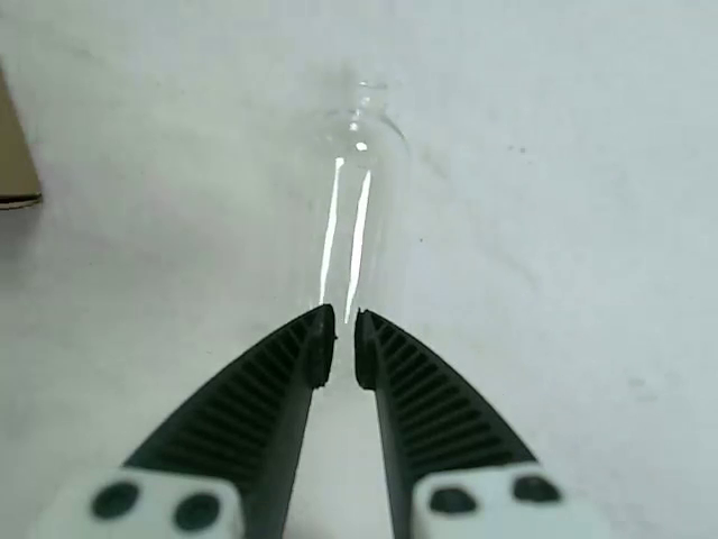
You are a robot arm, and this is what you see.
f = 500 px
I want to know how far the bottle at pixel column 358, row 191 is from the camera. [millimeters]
207
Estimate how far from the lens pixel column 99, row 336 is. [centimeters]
21.5
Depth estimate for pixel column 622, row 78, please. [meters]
0.201
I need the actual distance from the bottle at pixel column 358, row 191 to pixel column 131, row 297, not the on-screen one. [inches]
4.1
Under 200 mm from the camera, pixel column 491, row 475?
yes
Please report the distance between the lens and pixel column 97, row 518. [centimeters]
6.9
